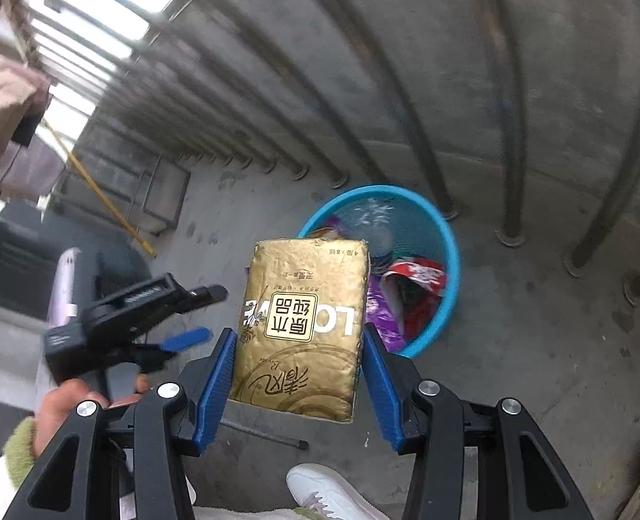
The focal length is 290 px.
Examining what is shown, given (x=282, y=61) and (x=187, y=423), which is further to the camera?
(x=282, y=61)

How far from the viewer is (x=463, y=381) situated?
43.0 centimetres

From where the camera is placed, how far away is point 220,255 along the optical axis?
2.959 feet

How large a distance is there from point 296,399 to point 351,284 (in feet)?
0.158

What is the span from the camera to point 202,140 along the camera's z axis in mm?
1037

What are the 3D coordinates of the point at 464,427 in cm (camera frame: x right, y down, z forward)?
(3.9, 4.4, 6.2)

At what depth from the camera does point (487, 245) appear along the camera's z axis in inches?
19.15

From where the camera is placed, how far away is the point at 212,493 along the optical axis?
604 millimetres

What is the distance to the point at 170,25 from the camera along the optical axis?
41.6 centimetres

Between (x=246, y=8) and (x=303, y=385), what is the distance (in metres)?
0.580

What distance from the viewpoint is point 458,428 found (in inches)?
2.41

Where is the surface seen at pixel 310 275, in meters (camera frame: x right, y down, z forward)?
(-0.004, 0.006, 0.118)

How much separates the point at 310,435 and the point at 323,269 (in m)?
0.560

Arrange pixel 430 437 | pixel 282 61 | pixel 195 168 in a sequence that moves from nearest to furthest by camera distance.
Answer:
pixel 430 437 → pixel 282 61 → pixel 195 168

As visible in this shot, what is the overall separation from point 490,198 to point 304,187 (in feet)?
1.591

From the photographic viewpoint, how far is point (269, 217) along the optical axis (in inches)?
32.67

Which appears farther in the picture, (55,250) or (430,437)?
(55,250)

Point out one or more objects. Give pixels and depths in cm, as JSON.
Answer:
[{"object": "stained concrete floor", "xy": [537, 328], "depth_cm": 38.8}, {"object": "railing posts", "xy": [511, 233], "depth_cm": 45.3}, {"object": "blue basket", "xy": [450, 252], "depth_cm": 32.2}]
